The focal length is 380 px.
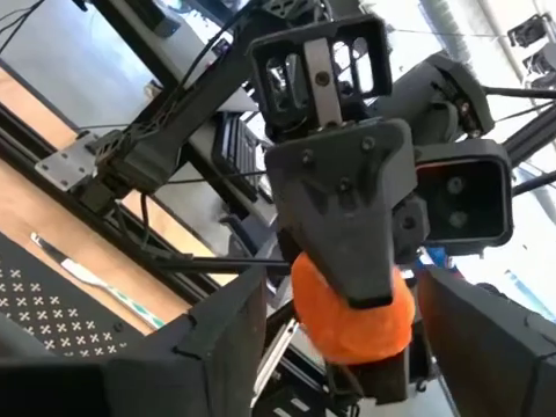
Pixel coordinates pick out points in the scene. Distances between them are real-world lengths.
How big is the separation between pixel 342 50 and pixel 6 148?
0.530 metres

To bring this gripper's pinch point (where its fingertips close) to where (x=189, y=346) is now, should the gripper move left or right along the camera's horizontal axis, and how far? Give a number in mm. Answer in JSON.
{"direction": "left", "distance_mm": 33}

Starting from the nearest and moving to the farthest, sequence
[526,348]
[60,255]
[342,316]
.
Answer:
[526,348] → [342,316] → [60,255]

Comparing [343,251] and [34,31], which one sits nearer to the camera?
[343,251]

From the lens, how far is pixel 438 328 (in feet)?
0.290

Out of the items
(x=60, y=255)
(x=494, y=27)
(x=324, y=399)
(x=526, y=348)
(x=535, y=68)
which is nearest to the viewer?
(x=526, y=348)

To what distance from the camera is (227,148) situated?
99.8cm

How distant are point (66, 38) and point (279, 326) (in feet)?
9.671

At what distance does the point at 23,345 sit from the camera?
0.167 meters

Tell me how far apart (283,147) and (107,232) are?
0.501m

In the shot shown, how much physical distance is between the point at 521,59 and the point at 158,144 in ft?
12.609

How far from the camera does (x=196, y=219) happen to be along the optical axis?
1998 millimetres

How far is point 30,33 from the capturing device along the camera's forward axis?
96.13 inches

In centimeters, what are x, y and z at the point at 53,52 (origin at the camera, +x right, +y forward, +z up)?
(-142.7, 250.1, 99.6)

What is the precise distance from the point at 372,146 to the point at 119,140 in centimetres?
48.2

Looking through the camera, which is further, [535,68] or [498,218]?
[535,68]

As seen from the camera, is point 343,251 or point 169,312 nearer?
point 343,251

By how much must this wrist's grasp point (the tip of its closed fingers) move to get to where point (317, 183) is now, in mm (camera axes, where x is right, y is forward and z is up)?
(-3, 34, 30)

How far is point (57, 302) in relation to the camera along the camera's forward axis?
28.8 cm

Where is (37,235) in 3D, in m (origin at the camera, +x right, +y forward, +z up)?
(-0.299, 0.488, -0.034)

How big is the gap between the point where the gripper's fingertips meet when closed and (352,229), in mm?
18

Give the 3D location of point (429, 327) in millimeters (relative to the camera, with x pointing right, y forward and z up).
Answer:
(39, 93, -31)

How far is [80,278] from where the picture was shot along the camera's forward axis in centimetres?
49.4

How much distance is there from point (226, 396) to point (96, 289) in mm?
492

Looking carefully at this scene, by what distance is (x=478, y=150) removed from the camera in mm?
173

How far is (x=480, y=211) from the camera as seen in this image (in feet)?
0.595

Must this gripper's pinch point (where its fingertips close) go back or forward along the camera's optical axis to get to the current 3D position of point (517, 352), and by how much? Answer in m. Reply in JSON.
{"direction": "back", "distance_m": 0.049}
